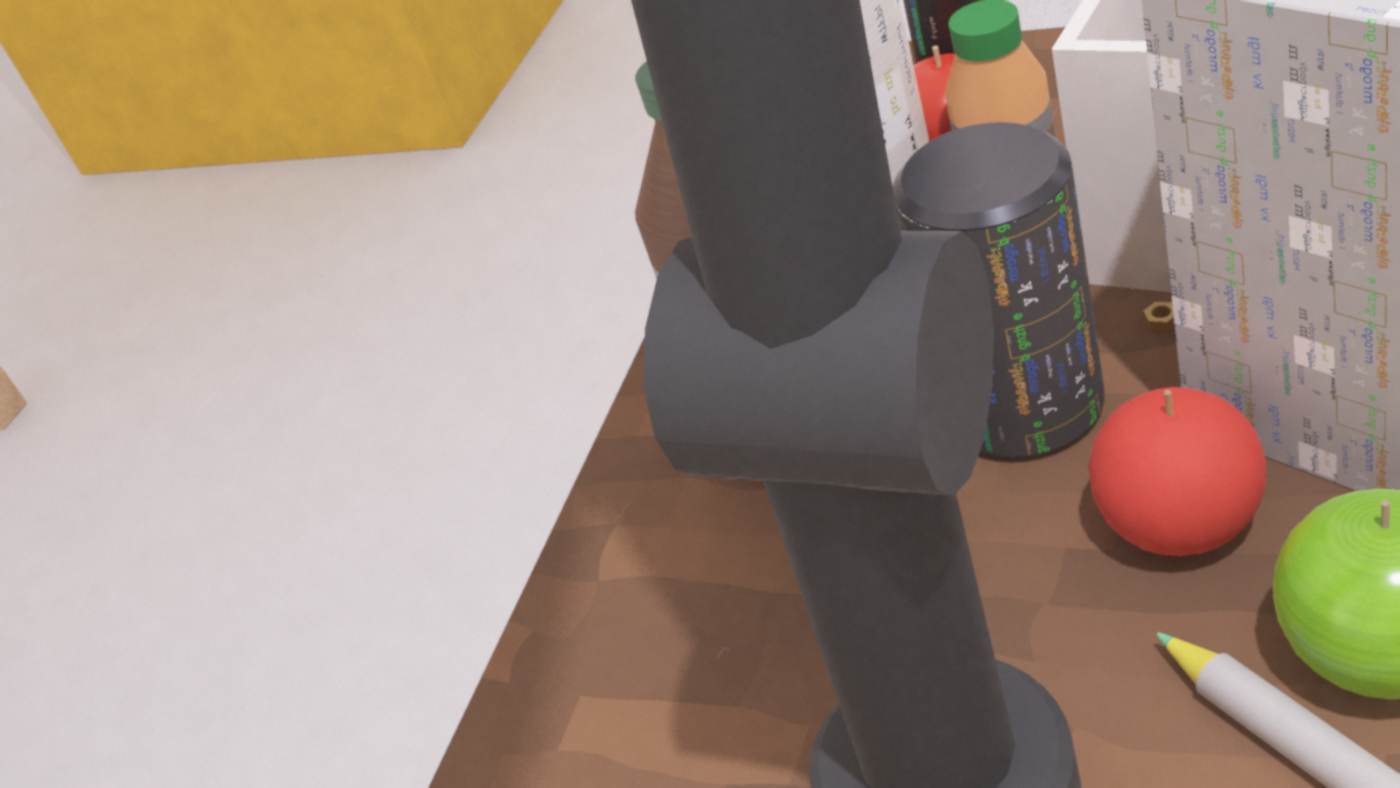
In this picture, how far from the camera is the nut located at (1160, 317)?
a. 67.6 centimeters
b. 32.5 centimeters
a

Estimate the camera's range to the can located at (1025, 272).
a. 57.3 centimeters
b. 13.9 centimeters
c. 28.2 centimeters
a

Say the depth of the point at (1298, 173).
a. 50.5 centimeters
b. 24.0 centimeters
a

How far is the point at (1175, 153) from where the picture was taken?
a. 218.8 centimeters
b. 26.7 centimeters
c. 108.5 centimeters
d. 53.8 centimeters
d

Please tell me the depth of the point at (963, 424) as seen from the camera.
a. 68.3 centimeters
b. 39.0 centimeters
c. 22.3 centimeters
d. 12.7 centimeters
b

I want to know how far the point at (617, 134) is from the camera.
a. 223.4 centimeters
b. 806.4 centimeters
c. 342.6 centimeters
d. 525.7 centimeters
a

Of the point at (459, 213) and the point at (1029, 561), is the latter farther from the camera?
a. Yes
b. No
b

